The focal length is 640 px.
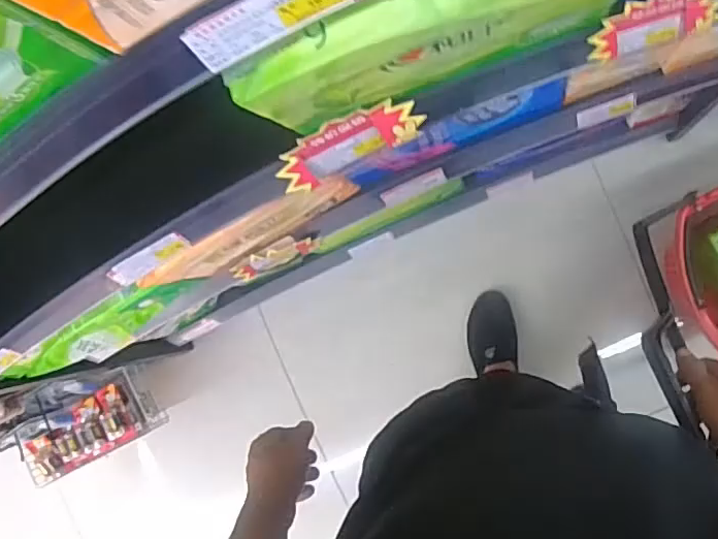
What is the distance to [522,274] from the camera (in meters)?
1.29

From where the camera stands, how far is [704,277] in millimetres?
1056

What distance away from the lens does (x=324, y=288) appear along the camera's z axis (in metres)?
1.35

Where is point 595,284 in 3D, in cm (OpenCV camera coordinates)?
(50.9, 2.6, 131.7)

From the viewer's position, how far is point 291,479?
23.16 inches

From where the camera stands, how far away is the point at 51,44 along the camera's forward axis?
0.945ft

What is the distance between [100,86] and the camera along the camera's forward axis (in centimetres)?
33.9

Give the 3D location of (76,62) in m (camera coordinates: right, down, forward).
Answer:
(-0.158, -0.116, 0.313)

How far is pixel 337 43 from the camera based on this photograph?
41.9 cm

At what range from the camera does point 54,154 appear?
368 mm

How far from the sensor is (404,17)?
41.0 cm

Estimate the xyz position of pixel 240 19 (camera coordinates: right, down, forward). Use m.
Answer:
(-0.070, -0.138, 0.330)
